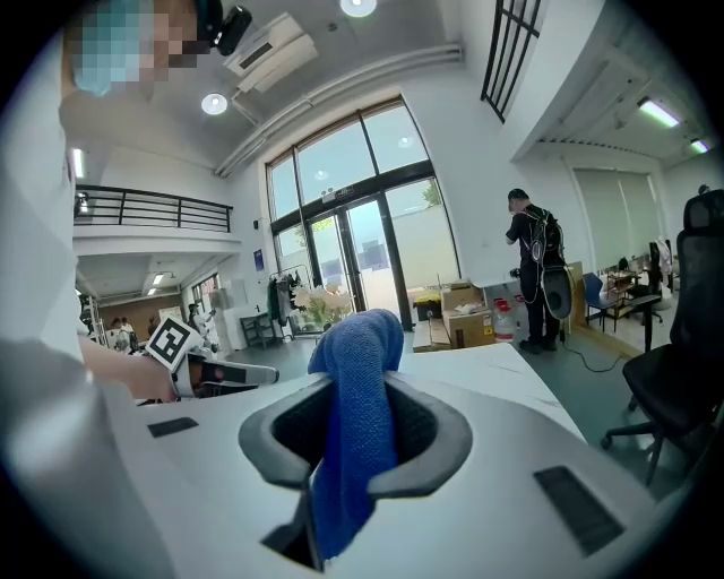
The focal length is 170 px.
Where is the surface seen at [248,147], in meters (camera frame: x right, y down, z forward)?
(-2.648, -3.334, 2.965)

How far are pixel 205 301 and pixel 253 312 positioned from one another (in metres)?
2.37

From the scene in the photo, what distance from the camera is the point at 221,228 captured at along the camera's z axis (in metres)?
3.47

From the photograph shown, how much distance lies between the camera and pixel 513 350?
0.41 m

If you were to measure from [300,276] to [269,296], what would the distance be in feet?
2.32

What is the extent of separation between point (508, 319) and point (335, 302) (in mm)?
1819

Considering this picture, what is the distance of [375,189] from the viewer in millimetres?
2715

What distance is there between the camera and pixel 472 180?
193.6 cm

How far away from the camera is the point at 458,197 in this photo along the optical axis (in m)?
2.06

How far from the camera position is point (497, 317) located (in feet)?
4.78

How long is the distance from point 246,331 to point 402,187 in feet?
14.51

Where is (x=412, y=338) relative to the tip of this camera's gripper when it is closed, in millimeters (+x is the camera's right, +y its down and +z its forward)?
(802, 724, 2341)

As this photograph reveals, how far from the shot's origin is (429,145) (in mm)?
2110

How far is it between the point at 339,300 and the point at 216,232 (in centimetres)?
437.7

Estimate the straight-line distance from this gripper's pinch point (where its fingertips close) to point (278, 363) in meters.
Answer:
2.97

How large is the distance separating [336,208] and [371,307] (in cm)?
192.9

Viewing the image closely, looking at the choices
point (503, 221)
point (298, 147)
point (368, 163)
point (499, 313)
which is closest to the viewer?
point (499, 313)

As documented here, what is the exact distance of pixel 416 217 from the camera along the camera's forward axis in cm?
259.9

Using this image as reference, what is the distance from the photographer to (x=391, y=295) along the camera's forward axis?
2840 millimetres

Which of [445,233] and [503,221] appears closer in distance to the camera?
[503,221]

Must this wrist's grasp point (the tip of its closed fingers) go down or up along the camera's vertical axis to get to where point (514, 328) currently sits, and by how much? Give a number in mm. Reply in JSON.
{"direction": "down", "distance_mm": 366}

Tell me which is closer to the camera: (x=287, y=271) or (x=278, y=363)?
(x=278, y=363)

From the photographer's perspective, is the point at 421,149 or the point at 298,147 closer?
the point at 421,149

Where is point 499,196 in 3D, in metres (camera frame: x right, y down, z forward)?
(1.938, -1.260, 1.809)

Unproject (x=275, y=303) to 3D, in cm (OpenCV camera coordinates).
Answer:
(-160.2, 31.7, 306.9)

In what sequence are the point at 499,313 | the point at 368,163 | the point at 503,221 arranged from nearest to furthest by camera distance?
the point at 499,313
the point at 503,221
the point at 368,163

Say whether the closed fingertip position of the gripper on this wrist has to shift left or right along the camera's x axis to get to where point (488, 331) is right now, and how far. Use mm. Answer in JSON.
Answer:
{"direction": "right", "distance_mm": 1331}
